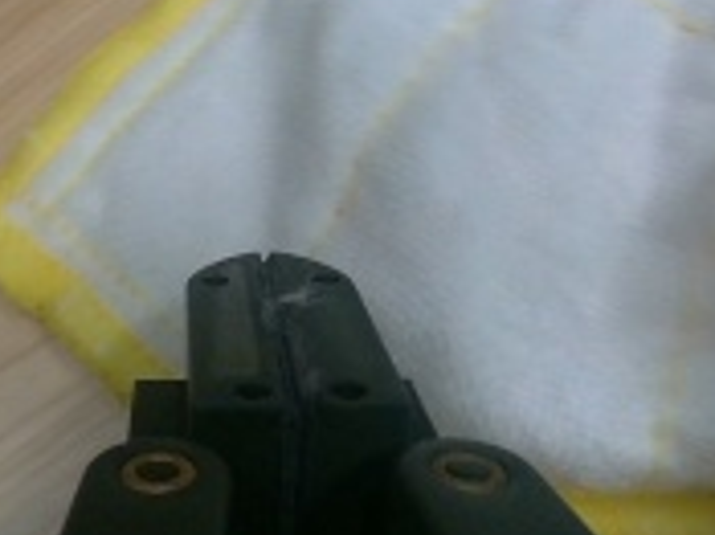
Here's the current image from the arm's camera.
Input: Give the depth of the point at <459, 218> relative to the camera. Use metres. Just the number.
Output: 0.123
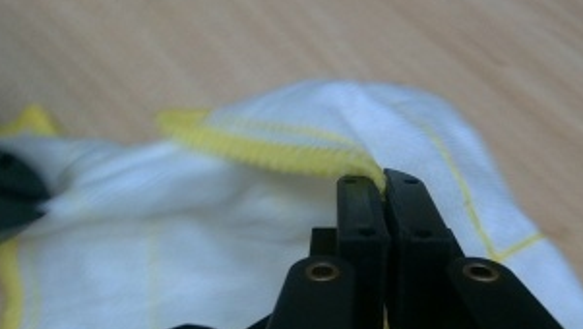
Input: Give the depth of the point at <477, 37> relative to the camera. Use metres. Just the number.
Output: 0.219
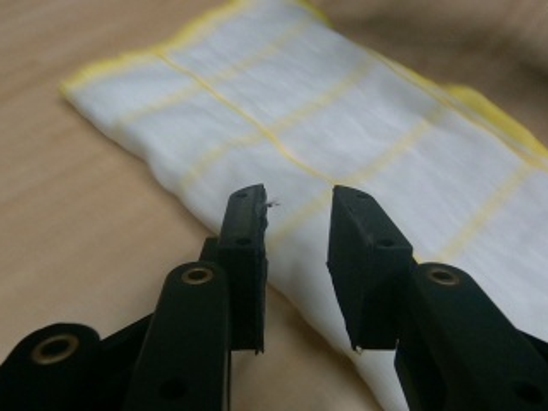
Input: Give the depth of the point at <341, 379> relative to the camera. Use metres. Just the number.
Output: 0.126
